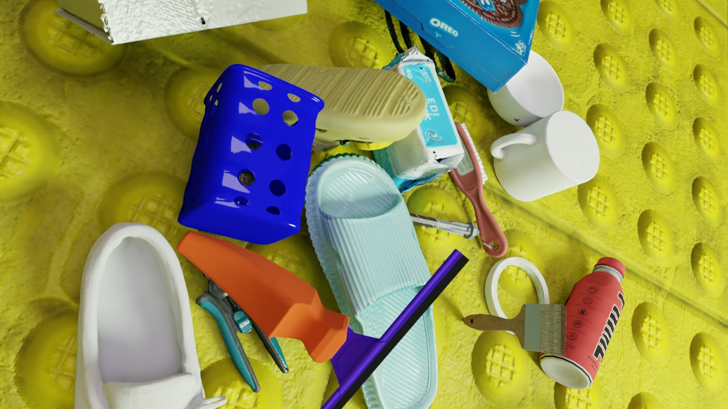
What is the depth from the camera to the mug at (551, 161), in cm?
65.1
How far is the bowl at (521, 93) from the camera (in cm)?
69.4
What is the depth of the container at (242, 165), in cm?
42.1
